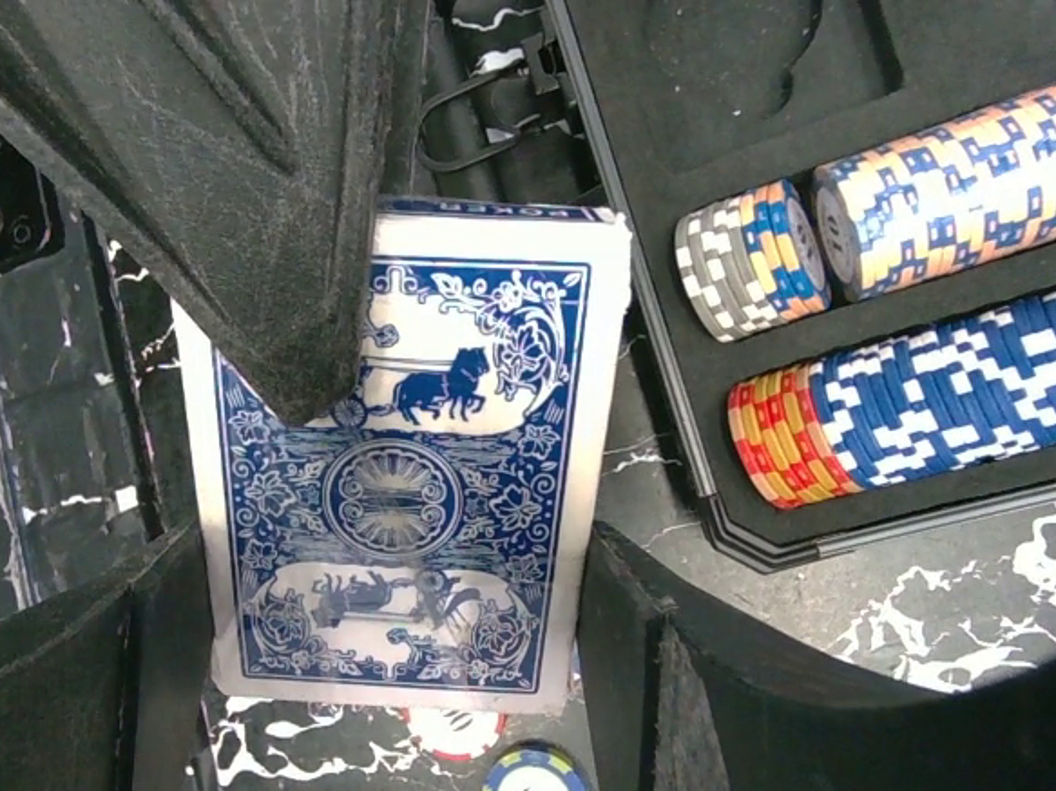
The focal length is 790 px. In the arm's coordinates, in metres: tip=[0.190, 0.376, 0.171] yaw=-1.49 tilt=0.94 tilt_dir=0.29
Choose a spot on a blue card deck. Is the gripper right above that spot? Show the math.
Blue card deck: pixel (395, 514)
Where the gripper would land: (396, 535)
Error right in the image ~ 0.006 m
Error up in the image ~ 0.004 m
Image right, in the arm's axes = (cos(yaw), sin(yaw)) = (cos(-1.49), sin(-1.49)) = (0.081, -0.997)
Image up, in the arm's axes = (-sin(yaw), cos(yaw)) = (0.997, 0.081)
Move = error right * image right + error up * image up = 0.006 * (0.081, -0.997) + 0.004 * (0.997, 0.081) = (0.004, -0.006) m
Target = tip + move = (0.190, 0.376) + (0.004, -0.006) = (0.194, 0.370) m
Length of the move = sqrt(0.004**2 + (-0.006)**2) = 0.007 m
Lined up (within 0.02 m)? 0.007 < 0.02, so yes
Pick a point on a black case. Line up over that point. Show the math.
Black case: pixel (732, 91)
Where the gripper would land: (396, 535)
Error right in the image ~ 0.075 m
Error up in the image ~ 0.131 m
Image right, in the arm's axes = (cos(yaw), sin(yaw)) = (cos(-1.49), sin(-1.49)) = (0.081, -0.997)
Image up, in the arm's axes = (-sin(yaw), cos(yaw)) = (0.997, 0.081)
Move = error right * image right + error up * image up = 0.075 * (0.081, -0.997) + 0.131 * (0.997, 0.081) = (0.137, -0.064) m
Target = tip + move = (0.190, 0.376) + (0.137, -0.064) = (0.327, 0.312) m
Length of the move = sqrt(0.137**2 + (-0.064)**2) = 0.151 m
Lined up to begin with (within 0.02 m)? 0.151 >= 0.02, so no
